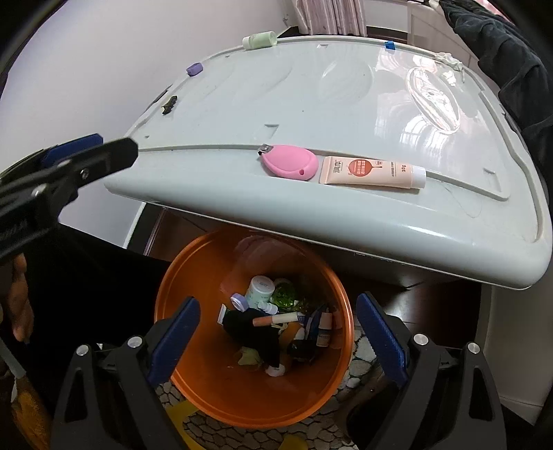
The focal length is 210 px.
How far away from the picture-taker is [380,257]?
133mm

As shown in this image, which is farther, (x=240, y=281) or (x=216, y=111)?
(x=240, y=281)

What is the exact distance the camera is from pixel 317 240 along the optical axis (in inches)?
5.75

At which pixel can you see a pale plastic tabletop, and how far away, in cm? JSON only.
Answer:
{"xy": [345, 221], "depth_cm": 13.2}

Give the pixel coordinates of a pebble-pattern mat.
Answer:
(241, 432)

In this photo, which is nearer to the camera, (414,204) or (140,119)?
(414,204)

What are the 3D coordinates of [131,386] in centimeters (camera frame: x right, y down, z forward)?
(-4.7, 4.7, 4.3)

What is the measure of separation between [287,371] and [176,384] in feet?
0.666

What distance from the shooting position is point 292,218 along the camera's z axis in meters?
0.145

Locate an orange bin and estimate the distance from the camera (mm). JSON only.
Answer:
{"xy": [166, 287], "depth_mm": 246}

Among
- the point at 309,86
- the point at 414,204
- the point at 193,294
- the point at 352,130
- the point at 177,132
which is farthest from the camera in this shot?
the point at 193,294

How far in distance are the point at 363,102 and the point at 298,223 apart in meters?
0.161

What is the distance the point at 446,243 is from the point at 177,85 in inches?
20.50

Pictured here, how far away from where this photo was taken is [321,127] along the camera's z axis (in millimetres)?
175

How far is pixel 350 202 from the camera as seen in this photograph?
0.440 feet

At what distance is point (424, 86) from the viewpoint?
176mm

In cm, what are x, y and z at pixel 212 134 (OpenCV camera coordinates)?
(-7.4, -11.9, 21.0)

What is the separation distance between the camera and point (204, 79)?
30.8 cm

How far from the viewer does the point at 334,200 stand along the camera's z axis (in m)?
0.137

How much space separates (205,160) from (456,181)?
9.12 inches
